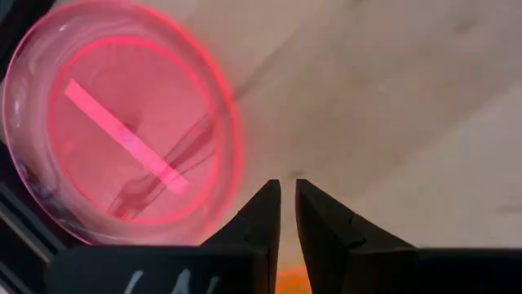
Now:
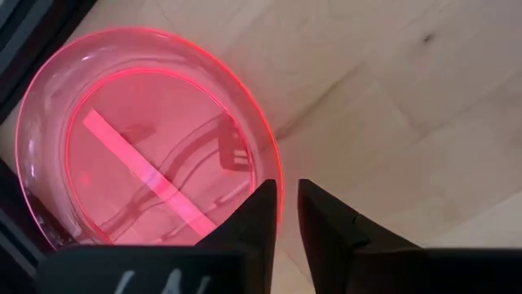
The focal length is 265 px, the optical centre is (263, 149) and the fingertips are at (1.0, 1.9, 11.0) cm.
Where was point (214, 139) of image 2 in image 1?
[183, 102]
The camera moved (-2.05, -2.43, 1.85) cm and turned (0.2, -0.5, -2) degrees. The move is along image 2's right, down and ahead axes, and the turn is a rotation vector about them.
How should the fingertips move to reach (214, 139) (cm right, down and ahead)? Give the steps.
Match in image 1: (183, 102)
Lens distortion: small
Without the rotation = (183, 102) rotated by (-0.2, 0.5, 2) degrees = (187, 100)
Parallax in y = 100 - 139 = -39 px
Pixels from centre = 100 - 149 = -49 px
Depth = (focal length * move down - pixels from centre * move ahead) / parallax = (265 * (-2.43) - (-49) * 1.85) / (-39) = (-643.95 - (-90.65)) / (-39) = -553.3 / (-39) = 14.2 cm
Right of the camera = (x - centre x) * depth / focal length = (214 - 263) * 14.2 / 265 = -2.6 cm
Down from the camera = (y - centre y) * depth / focal length = (139 - 149) * 14.2 / 265 = -0.5 cm
From the fingertips = (right, down, depth) - fingertips = (-2.6, -0.5, 14.2) - (1.0, 1.9, 11.0) = (-3.6, -2.4, 3.2) cm
Between the fingers? no
